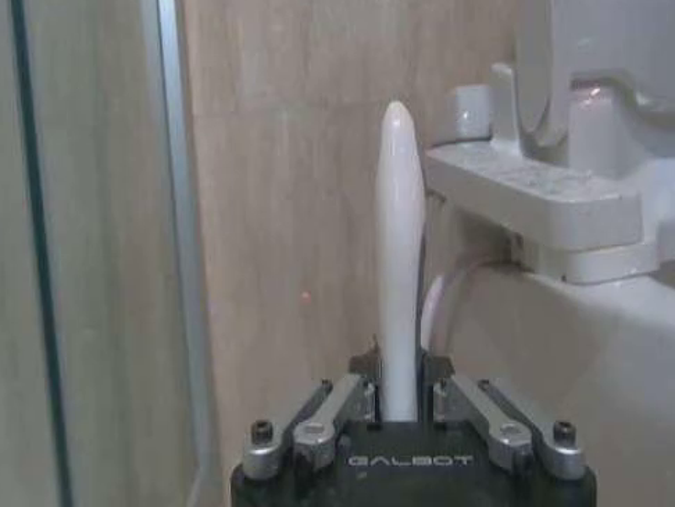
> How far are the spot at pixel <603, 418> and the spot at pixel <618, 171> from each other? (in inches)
around 8.2 inches
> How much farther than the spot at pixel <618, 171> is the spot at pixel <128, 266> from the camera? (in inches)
around 3.6 inches
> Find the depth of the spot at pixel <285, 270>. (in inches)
around 25.1 inches
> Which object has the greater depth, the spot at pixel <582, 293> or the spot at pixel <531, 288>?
the spot at pixel <531, 288>
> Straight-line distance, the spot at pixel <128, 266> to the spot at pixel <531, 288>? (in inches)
around 17.1 inches
